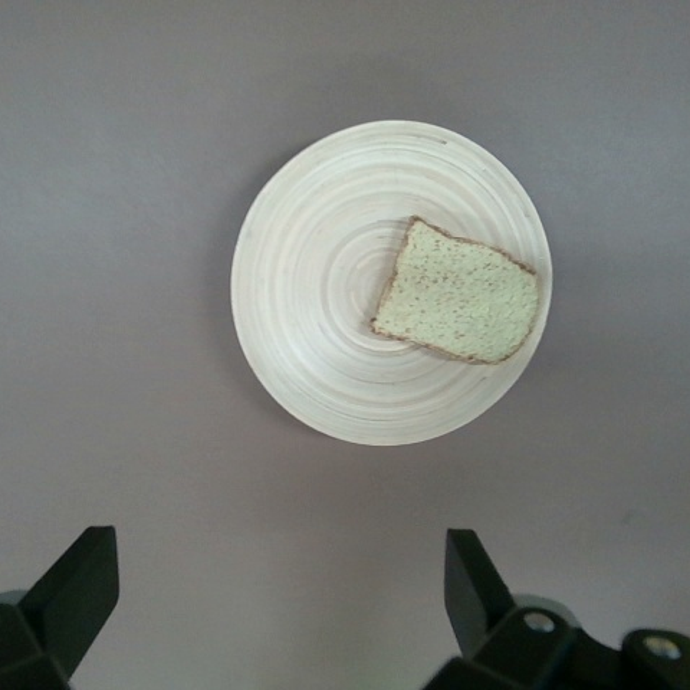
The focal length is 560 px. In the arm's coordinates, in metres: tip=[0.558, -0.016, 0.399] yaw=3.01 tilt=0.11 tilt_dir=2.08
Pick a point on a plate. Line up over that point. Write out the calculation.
Plate: pixel (312, 288)
Going straight down, the gripper lands at: (280, 348)
Gap right in the image ≈ 0.033 m
Gap up in the image ≈ 0.057 m
Image right, in the arm's axes = (cos(yaw), sin(yaw)) = (cos(3.01), sin(3.01)) = (-0.991, 0.131)
Image up, in the arm's axes = (-sin(yaw), cos(yaw)) = (-0.131, -0.991)
Move = gap right · image right + gap up · image up = 0.033 · (-0.991, 0.131) + 0.057 · (-0.131, -0.991) = (-0.040, -0.052) m
Goal = tip + move = (0.558, -0.016) + (-0.040, -0.052) = (0.518, -0.068) m
Length of the move = √((-0.040)² + (-0.052)²) = 0.066 m
Already lined up (within 0.02 m)? 0.066 ≥ 0.02, so no
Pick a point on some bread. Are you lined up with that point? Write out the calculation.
Bread: pixel (456, 296)
Going straight down, the gripper lands at: (280, 348)
Gap right in the image ≈ 0.168 m
Gap up in the image ≈ 0.046 m
Image right, in the arm's axes = (cos(yaw), sin(yaw)) = (cos(3.01), sin(3.01)) = (-0.991, 0.131)
Image up, in the arm's axes = (-sin(yaw), cos(yaw)) = (-0.131, -0.991)
Move = gap right · image right + gap up · image up = 0.168 · (-0.991, 0.131) + 0.046 · (-0.131, -0.991) = (-0.173, -0.024) m
Goal = tip + move = (0.558, -0.016) + (-0.173, -0.024) = (0.385, -0.040) m
Length of the move = √((-0.173)² + (-0.024)²) = 0.175 m
Lined up (within 0.02 m)? 0.175 ≥ 0.02, so no
